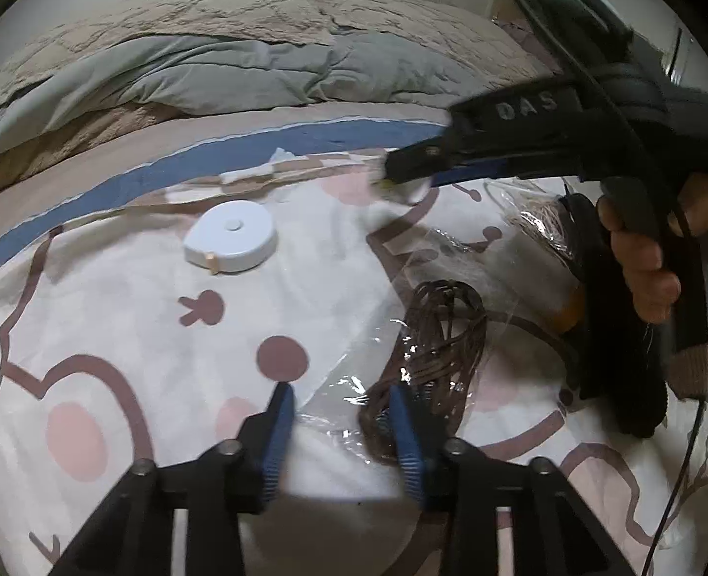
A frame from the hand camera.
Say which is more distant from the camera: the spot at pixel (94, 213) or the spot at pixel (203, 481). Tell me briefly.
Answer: The spot at pixel (94, 213) is further away.
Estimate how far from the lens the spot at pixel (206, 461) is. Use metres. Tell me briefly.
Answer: About 0.067 m from the camera.
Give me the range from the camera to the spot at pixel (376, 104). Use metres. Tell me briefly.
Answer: The depth is 0.423 m.
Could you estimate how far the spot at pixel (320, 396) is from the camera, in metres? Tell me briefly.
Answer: About 0.121 m.
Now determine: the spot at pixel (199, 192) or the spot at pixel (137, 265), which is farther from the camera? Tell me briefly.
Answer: I'd go with the spot at pixel (199, 192).
